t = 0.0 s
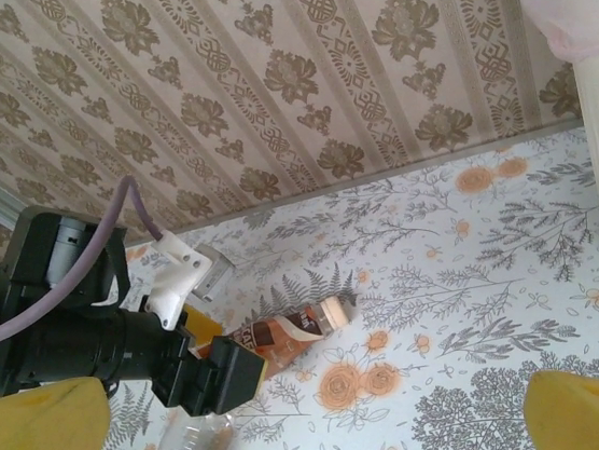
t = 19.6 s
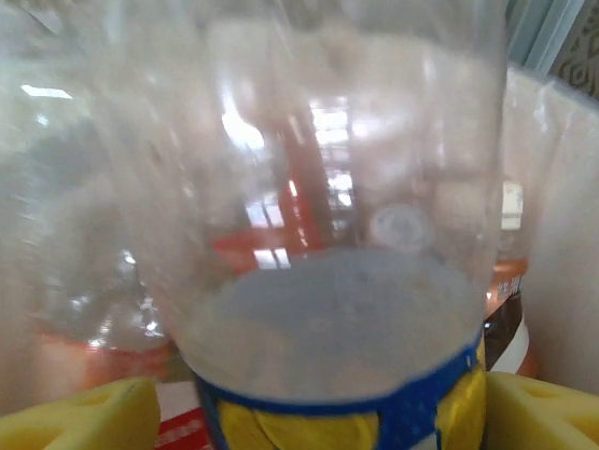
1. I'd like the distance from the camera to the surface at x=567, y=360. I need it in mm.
185
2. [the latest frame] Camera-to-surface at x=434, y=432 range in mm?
66
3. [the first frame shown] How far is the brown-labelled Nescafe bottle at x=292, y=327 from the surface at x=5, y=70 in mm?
523
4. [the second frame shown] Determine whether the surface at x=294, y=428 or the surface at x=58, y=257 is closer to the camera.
surface at x=294, y=428
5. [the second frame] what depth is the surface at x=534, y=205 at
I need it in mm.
184
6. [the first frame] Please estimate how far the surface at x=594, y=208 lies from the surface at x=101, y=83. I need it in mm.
588
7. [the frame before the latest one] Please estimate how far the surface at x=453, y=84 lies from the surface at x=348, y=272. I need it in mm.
241
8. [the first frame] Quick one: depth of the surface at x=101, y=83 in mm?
562
